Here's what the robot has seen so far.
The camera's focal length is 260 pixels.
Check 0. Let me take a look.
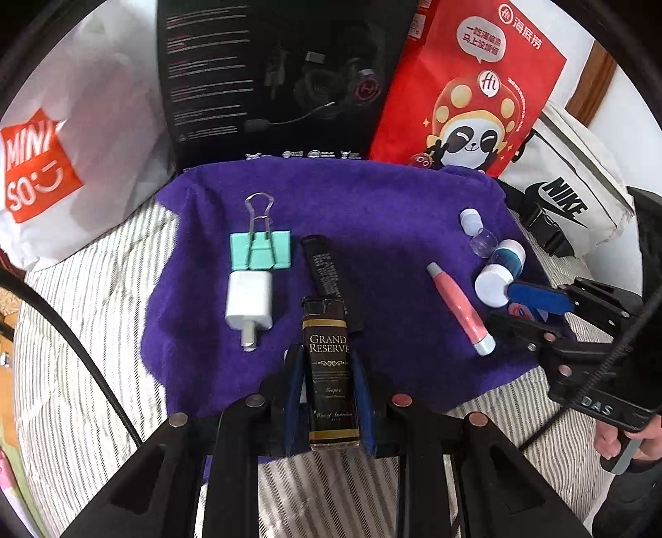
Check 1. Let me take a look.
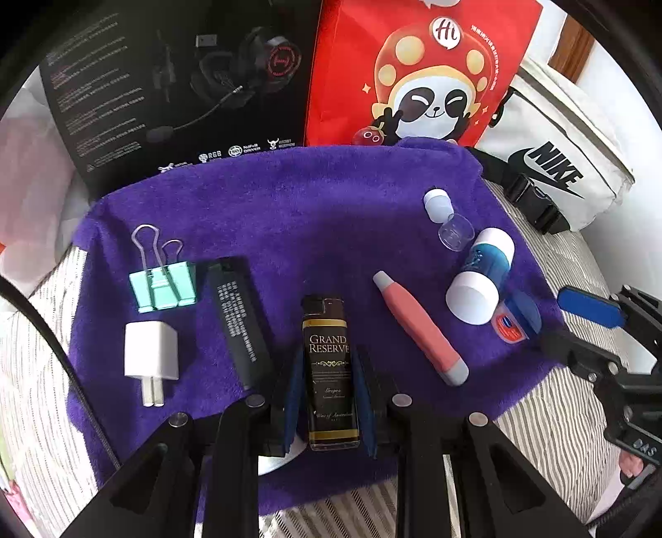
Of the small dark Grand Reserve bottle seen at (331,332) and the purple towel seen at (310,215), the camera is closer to the small dark Grand Reserve bottle.
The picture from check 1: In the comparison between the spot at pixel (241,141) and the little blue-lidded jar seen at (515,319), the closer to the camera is the little blue-lidded jar seen at (515,319).
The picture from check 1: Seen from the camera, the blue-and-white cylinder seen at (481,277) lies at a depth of 5.5 in.
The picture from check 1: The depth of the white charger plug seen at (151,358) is 4.0 in.
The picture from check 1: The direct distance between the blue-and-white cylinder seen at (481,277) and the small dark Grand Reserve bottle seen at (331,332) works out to 4.0 in.
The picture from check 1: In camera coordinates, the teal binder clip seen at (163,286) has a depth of 5.1 in.
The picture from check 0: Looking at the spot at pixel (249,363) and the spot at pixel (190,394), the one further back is the spot at pixel (249,363).
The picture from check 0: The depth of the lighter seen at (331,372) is 4.5 in.
